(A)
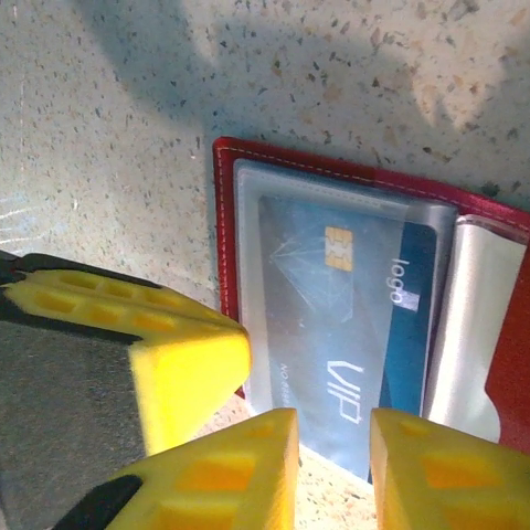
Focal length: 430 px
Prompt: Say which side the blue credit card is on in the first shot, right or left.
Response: right

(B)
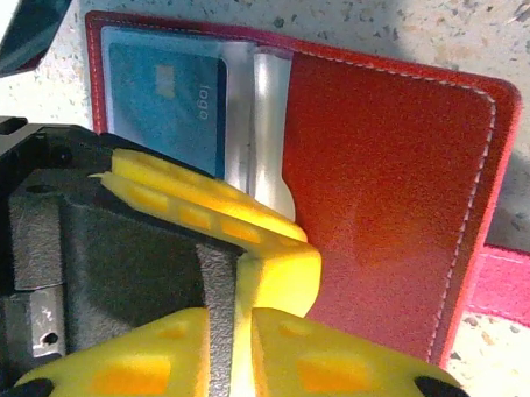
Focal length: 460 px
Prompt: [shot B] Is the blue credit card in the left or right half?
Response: left

